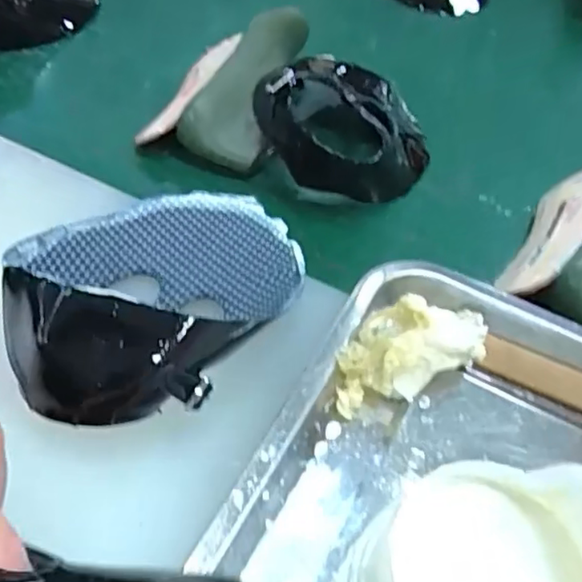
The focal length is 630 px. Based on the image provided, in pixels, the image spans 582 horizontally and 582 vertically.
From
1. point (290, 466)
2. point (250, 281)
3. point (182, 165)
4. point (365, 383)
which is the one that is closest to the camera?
point (290, 466)

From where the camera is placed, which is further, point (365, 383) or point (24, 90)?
point (24, 90)

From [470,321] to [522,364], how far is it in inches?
1.75

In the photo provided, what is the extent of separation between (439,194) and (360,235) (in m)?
0.09

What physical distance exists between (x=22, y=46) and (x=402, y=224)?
1.371 ft

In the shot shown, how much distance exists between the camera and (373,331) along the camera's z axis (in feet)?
1.15

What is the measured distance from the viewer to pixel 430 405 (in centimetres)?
34.7

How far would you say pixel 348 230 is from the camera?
1.621ft

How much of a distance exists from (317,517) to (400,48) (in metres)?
0.52

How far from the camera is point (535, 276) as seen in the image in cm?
43.4

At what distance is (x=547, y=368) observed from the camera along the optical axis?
1.192 ft

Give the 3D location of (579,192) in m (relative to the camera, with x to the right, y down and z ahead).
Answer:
(0.216, -0.073, 0.478)

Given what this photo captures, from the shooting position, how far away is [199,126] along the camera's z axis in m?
0.52

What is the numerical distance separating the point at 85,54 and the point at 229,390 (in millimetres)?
457

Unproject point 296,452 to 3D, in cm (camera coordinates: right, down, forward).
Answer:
(0.3, 8.0, 31.1)

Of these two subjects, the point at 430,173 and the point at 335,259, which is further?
the point at 430,173

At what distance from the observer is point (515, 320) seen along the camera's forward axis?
0.37 meters

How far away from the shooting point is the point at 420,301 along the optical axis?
1.105 ft

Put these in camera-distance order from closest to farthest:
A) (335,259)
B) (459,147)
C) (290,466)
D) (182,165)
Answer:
(290,466) < (335,259) < (182,165) < (459,147)

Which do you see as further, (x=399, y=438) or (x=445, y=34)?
(x=445, y=34)

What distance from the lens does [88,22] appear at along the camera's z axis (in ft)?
2.17

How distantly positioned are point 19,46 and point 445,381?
1.736 ft

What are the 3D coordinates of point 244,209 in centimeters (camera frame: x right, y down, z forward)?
(-3.2, -5.5, 42.7)
